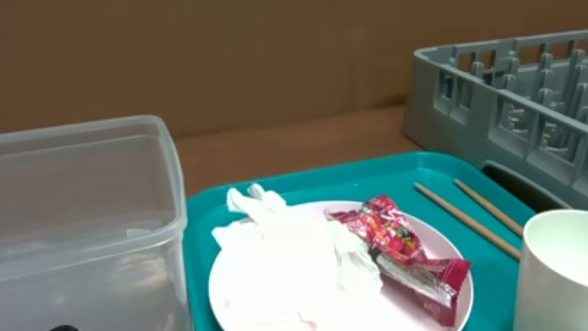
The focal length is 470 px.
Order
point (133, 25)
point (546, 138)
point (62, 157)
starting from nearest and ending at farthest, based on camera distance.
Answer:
point (62, 157) < point (546, 138) < point (133, 25)

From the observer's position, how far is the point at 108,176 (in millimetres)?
399

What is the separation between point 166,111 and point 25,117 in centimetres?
15.7

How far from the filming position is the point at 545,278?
0.24 meters

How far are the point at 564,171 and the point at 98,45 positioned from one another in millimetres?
494

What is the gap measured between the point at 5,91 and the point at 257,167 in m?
0.29

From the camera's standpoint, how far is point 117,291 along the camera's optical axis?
0.25 meters

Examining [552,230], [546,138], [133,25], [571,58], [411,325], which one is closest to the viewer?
[552,230]

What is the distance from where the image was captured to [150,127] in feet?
1.27

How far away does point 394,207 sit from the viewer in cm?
39.8

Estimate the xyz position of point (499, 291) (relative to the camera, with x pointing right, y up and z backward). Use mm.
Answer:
(155, -95, -341)

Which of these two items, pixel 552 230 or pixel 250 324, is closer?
pixel 552 230

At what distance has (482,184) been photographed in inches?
18.07

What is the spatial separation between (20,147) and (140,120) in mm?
92

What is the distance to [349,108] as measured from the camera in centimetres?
67.0

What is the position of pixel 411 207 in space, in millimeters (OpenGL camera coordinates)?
(113, -41, -444)

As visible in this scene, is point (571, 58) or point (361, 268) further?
point (571, 58)

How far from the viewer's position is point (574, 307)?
0.767ft

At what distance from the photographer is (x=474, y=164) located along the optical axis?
0.48 m

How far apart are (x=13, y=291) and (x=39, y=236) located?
19.3 centimetres

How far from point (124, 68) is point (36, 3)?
10.6 centimetres

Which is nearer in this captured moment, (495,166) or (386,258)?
(386,258)

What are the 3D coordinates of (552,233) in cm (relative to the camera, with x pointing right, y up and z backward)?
(16.1, -4.2, -28.1)
